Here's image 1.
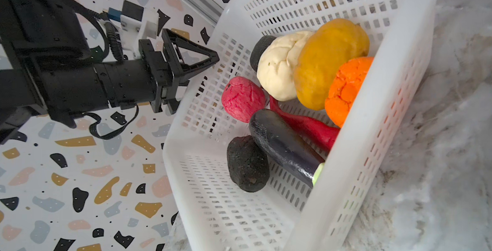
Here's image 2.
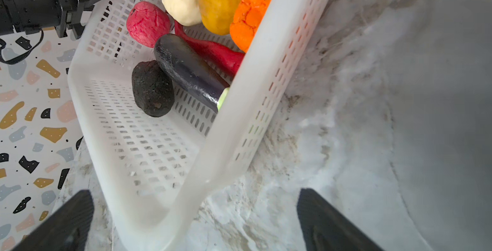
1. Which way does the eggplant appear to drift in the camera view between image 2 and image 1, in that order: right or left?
Right.
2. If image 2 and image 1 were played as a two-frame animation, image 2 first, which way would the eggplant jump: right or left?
Right.
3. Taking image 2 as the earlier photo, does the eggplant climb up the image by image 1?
No.
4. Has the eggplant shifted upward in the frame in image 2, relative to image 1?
Yes.
